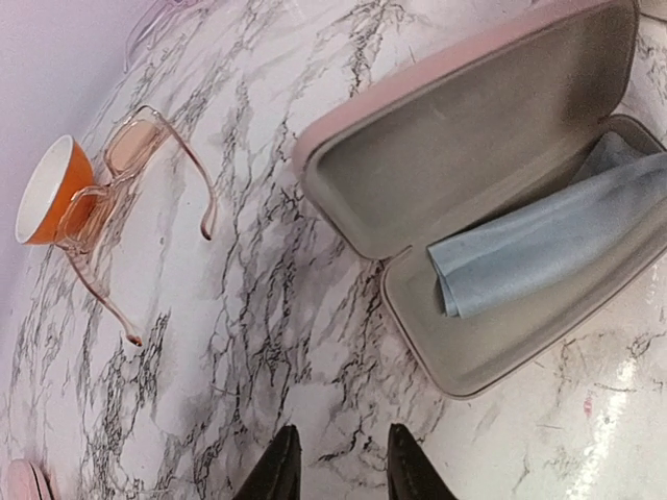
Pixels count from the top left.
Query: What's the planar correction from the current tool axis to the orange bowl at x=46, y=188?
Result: 32.2 cm to the left; 3.6 cm up
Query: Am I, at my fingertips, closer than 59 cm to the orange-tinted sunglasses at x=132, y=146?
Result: yes
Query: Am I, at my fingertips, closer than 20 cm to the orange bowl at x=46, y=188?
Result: no
